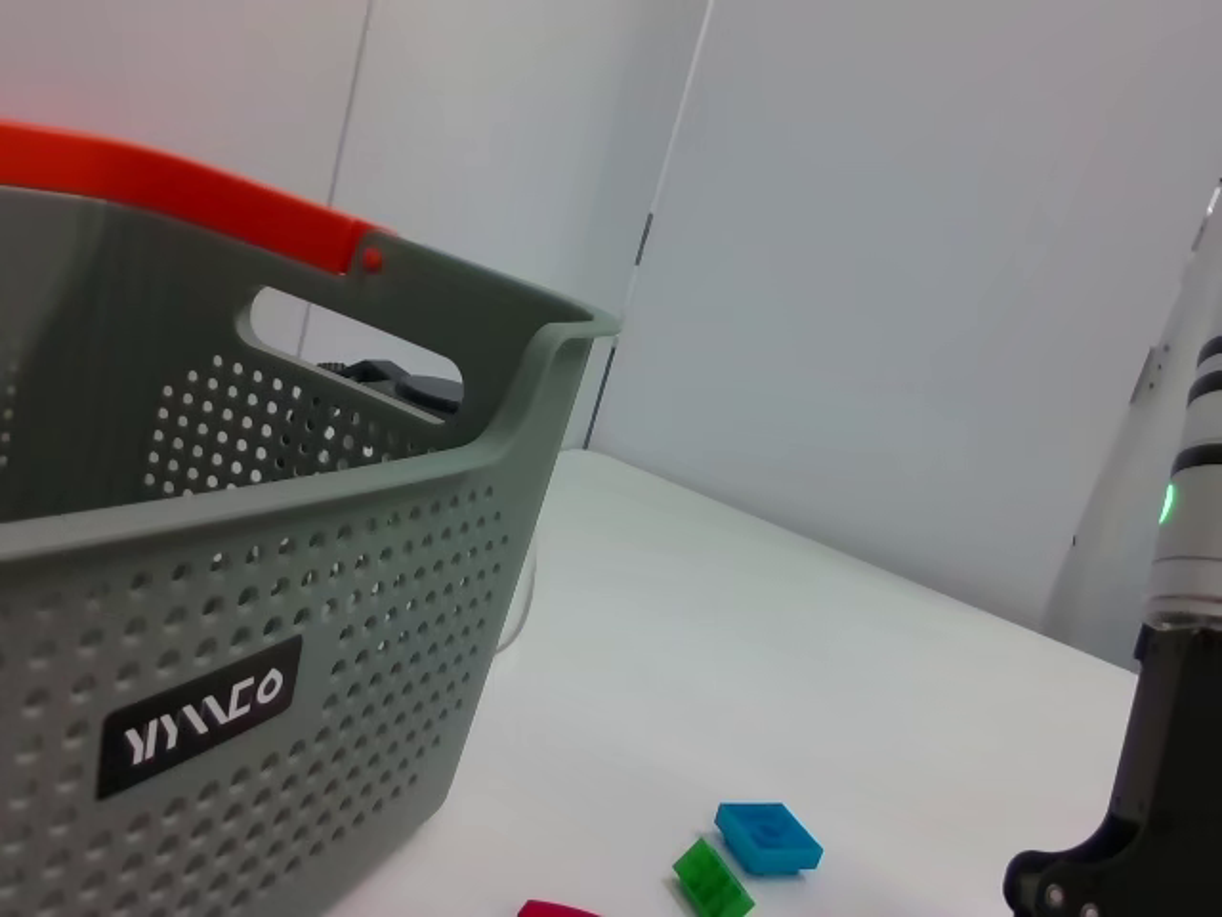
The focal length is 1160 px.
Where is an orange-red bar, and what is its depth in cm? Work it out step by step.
Pixel: (41, 157)
Opposite edges: (174, 216), (189, 161)
Apparent size = √((189 - 174)² + (216 - 161)²) = 57 px
True size ≈ 2.4 cm
Distance = focal length × true size / apparent size = 1160 × 2.4 / 57 = 48.8 cm
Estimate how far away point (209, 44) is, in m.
0.522
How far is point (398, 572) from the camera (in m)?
0.320
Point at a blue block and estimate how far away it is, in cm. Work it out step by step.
Pixel: (770, 841)
Opposite edges: (724, 838), (812, 838)
Apparent size = 812 - 724 = 88 px
True size ≈ 3.6 cm
Distance = focal length × true size / apparent size = 1160 × 3.6 / 88 = 47.5 cm
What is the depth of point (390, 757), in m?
0.360
